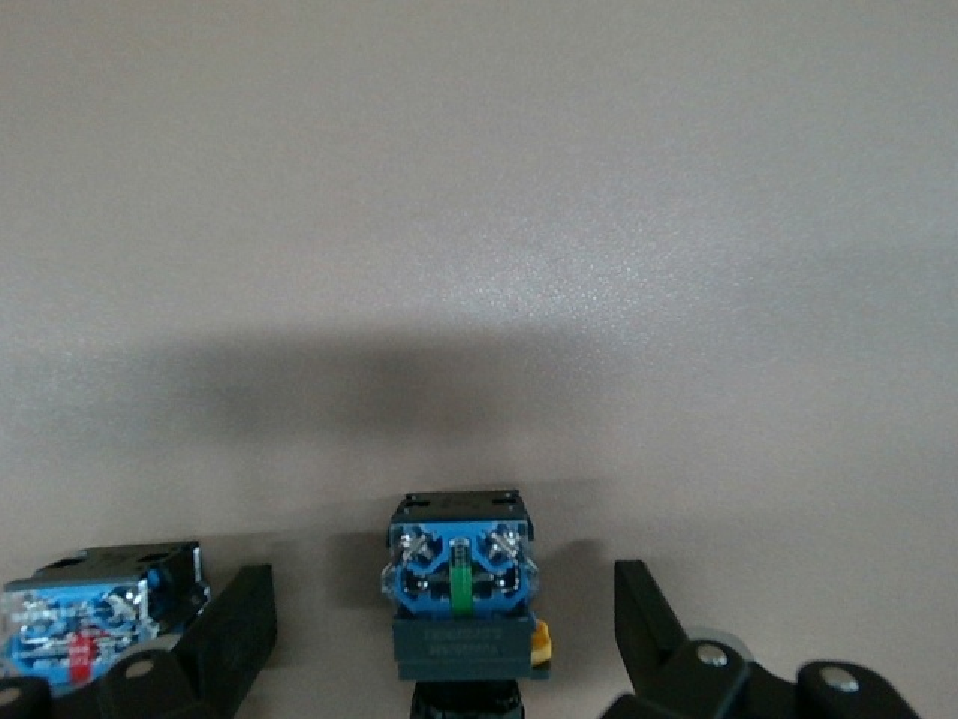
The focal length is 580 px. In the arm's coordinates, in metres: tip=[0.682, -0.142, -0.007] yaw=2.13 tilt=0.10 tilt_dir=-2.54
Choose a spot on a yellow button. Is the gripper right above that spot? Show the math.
Yellow button: at (541, 644)
Going straight down, the gripper lands at: (444, 572)
Error right in the picture ≈ 0.026 m
Error up in the picture ≈ -0.011 m
Picture right, in the arm's axes = (cos(yaw), sin(yaw)) = (cos(2.13), sin(2.13)) = (-0.531, 0.848)
Picture up, in the arm's axes = (-sin(yaw), cos(yaw)) = (-0.848, -0.531)
Move = error right × picture right + error up × picture up = 0.026 × (-0.531, 0.848) + (-0.011) × (-0.848, -0.531) = (-0.004, 0.028) m
Goal = tip + move = (0.682, -0.142) + (-0.004, 0.028) = (0.678, -0.114) m
Distance to move = √((-0.004)² + 0.028²) = 0.028 m
Lined up (within 0.02 m)? 0.028 ≥ 0.02, so no
